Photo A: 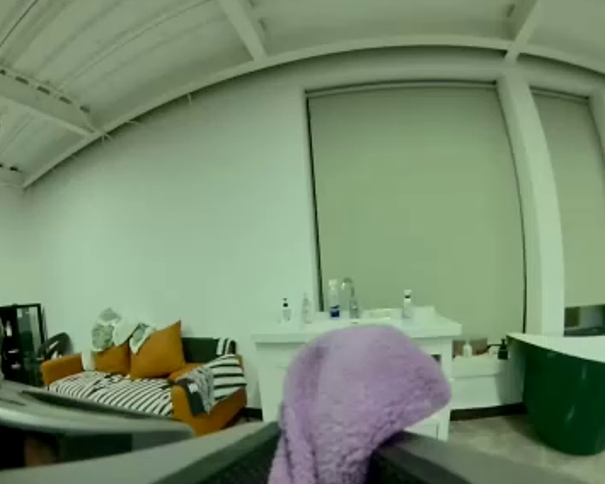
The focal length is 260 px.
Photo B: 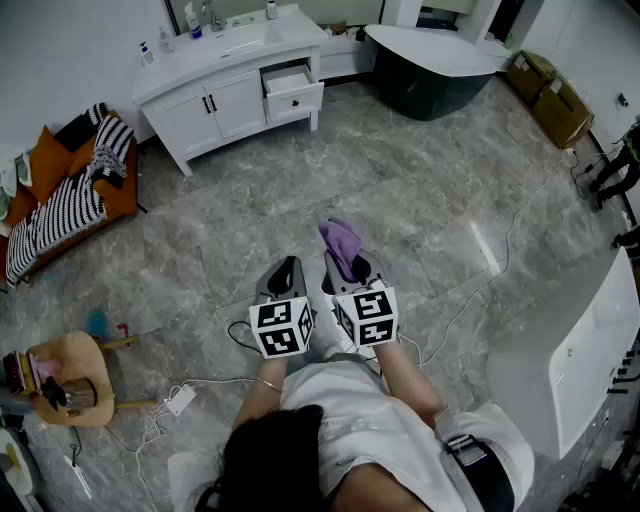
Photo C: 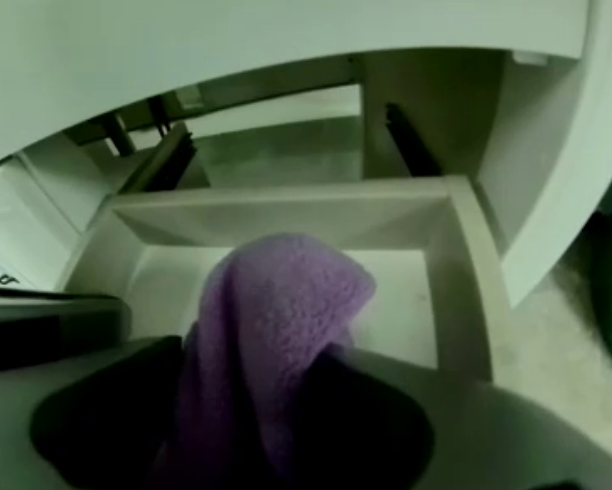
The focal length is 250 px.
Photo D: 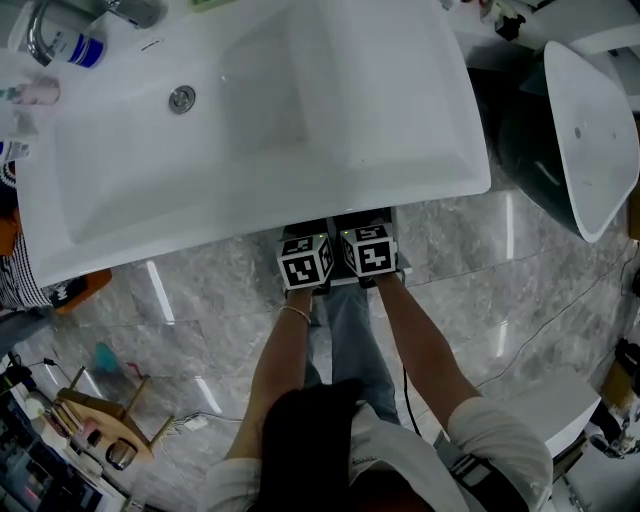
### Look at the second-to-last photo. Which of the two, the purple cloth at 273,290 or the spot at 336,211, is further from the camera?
The spot at 336,211.

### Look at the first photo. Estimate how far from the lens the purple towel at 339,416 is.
Around 0.07 meters.

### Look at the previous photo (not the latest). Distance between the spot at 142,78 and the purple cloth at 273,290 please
Around 0.08 meters.

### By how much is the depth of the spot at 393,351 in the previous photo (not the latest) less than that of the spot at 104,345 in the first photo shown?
1.58 meters.

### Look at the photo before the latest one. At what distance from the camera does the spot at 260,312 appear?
Around 0.08 meters.

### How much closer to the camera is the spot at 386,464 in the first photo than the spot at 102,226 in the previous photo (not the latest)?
0.09 meters.

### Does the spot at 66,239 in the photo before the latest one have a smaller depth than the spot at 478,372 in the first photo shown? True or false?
True.

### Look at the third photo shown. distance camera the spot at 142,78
Around 0.06 meters.

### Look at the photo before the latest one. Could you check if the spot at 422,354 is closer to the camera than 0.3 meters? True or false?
True.

